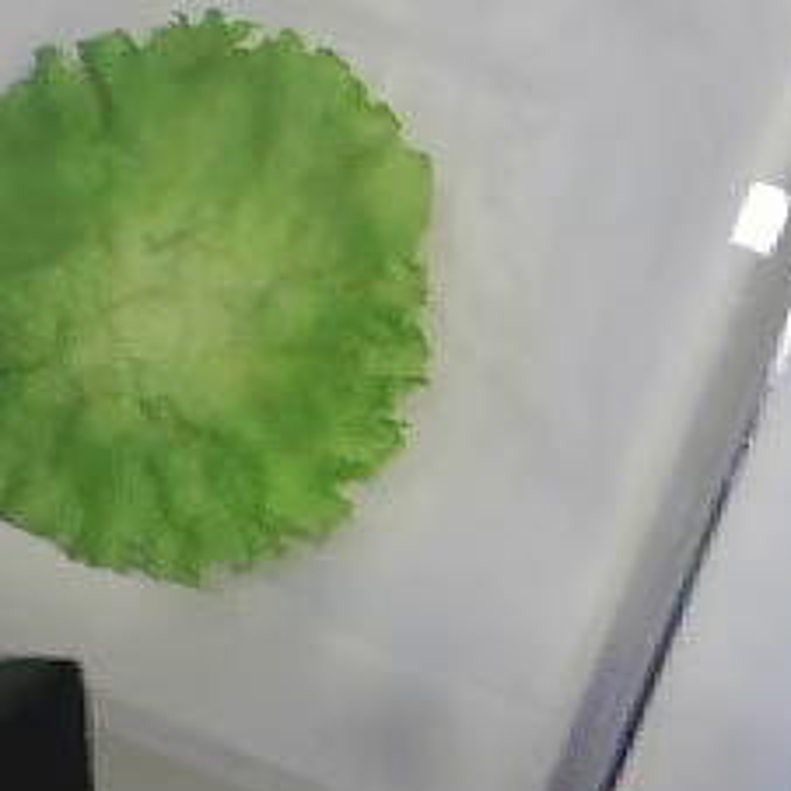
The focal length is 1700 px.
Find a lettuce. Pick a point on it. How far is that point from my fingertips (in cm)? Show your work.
Where the fingertips would meet: at (563, 745), depth ≈ 12.2 cm
Lettuce: at (166, 288), depth ≈ 35.1 cm
Ahead = object depth − fingertip depth = 35.1 − 12.2 = 22.9 cm
Right of the fingertips ≈ -8.2 cm
Down from the fingertips ≈ -4.7 cm
Straight-line distance = √(ahead² + right² + down²) = √(22.9² + (-8.2)² + (-4.7)²) = 24.8 cm
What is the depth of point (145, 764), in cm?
36.5
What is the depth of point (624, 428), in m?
0.351
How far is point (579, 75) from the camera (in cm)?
35.5
